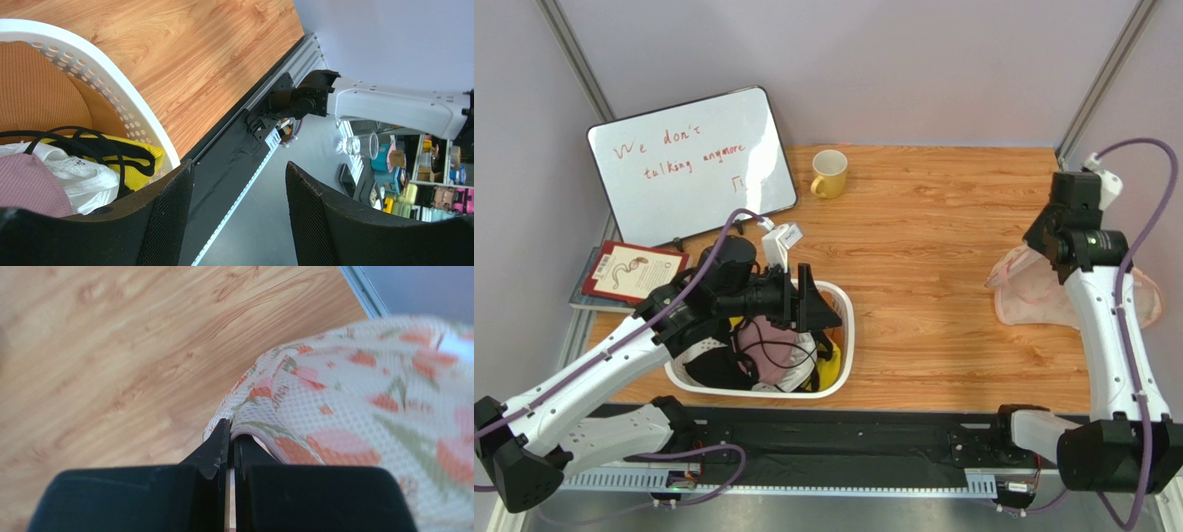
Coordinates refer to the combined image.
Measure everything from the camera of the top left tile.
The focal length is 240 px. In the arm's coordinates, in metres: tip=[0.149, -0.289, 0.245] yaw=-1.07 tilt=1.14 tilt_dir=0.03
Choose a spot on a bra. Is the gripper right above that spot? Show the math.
Bra: pixel (25, 183)
Where the gripper would land: (151, 160)
Gap right in the image ~ -0.094 m
Gap up in the image ~ -0.015 m
Image right, in the arm's axes = (cos(yaw), sin(yaw)) = (cos(-1.07), sin(-1.07)) = (0.480, -0.877)
Image up, in the arm's axes = (-sin(yaw), cos(yaw)) = (0.877, 0.480)
Move = gap right * image right + gap up * image up = -0.094 * (0.480, -0.877) + (-0.015) * (0.877, 0.480) = (-0.058, 0.075) m
Goal = tip + move = (0.149, -0.289) + (-0.058, 0.075) = (0.091, -0.214) m
Length of the move = sqrt((-0.058)**2 + 0.075**2) = 0.095 m
Lined up (within 0.02 m)? 0.095 >= 0.02, so no
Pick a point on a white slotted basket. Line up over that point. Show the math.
White slotted basket: pixel (111, 94)
Where the gripper would land: (151, 160)
Gap right in the image ~ -0.027 m
Gap up in the image ~ 0.069 m
Image right, in the arm's axes = (cos(yaw), sin(yaw)) = (cos(-1.07), sin(-1.07)) = (0.480, -0.877)
Image up, in the arm's axes = (-sin(yaw), cos(yaw)) = (0.877, 0.480)
Move = gap right * image right + gap up * image up = -0.027 * (0.480, -0.877) + 0.069 * (0.877, 0.480) = (0.048, 0.057) m
Goal = tip + move = (0.149, -0.289) + (0.048, 0.057) = (0.197, -0.232) m
Length of the move = sqrt(0.048**2 + 0.057**2) = 0.075 m
Lined up before moving (within 0.02 m)? 0.075 >= 0.02, so no
